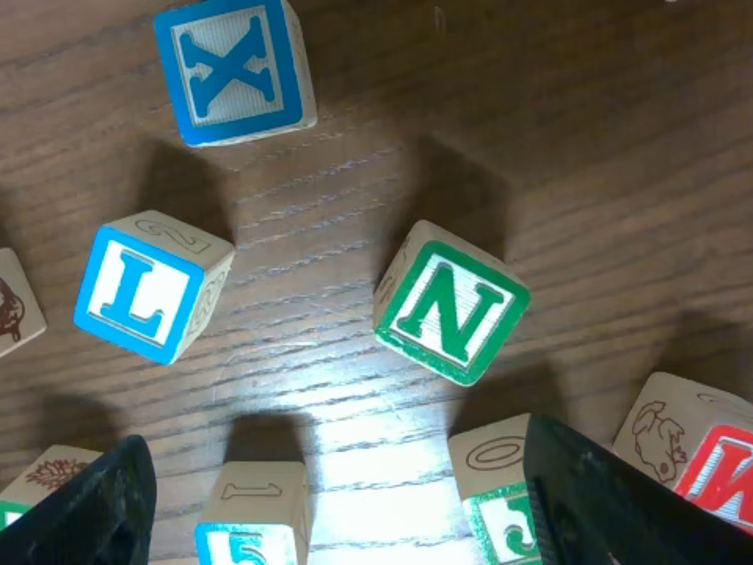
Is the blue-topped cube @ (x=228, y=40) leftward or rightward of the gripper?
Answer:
left
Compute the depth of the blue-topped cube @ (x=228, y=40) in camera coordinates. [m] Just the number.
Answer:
0.114
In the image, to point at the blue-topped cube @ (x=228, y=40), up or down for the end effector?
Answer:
up
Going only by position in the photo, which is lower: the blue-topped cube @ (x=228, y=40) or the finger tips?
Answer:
the finger tips
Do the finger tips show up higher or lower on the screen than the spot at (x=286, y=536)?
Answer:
higher
